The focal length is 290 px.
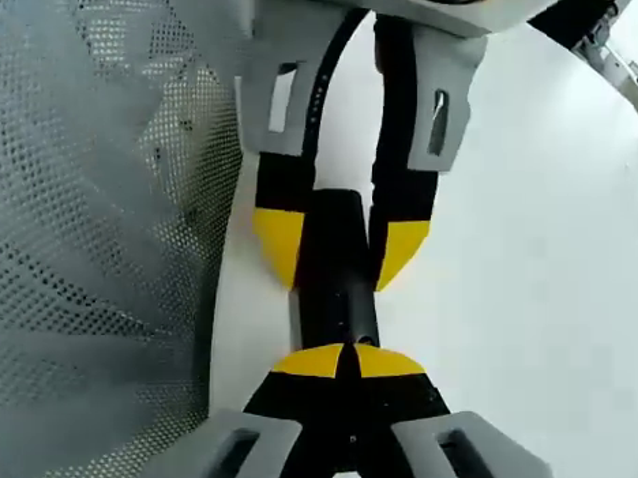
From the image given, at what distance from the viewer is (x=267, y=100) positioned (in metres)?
0.092

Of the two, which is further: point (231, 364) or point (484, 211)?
point (484, 211)

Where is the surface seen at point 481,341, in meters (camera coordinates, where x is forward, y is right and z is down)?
(0.146, 0.097, 0.065)

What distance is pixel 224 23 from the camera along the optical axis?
0.149 meters

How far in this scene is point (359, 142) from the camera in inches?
7.29

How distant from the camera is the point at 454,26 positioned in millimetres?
70

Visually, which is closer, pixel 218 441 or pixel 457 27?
pixel 218 441

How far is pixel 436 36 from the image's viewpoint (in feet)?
0.265

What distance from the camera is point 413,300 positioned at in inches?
6.00

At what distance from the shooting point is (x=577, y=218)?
193 mm

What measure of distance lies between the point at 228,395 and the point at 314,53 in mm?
155

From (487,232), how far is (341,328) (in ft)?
0.404

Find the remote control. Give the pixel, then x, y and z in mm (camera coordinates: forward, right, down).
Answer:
(336, 283), at (138, 8, 22)

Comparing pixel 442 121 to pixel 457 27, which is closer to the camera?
pixel 457 27

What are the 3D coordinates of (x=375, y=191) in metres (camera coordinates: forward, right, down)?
(0.128, 0.026, -0.022)

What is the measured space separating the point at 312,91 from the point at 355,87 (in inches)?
5.38

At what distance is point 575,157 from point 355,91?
0.925 feet

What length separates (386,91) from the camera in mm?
110
